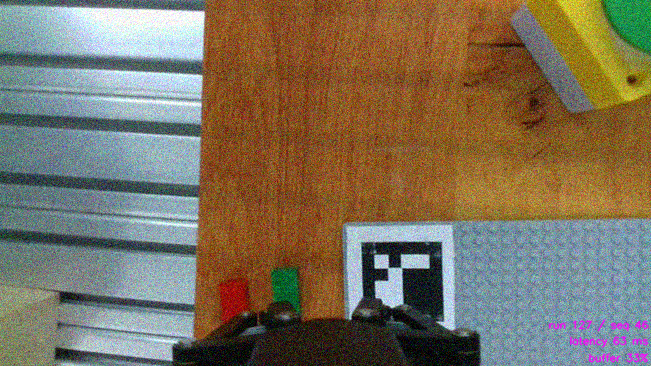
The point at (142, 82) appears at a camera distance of 300 mm.
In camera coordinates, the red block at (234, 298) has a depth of 292 mm.
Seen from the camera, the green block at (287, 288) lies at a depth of 288 mm.
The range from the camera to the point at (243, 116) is 294 mm.
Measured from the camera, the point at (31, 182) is 312 mm away.
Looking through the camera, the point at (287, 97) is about 291 mm away.
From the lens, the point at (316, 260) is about 296 mm away.
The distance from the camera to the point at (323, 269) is 296 mm.
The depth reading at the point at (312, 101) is 289 mm.
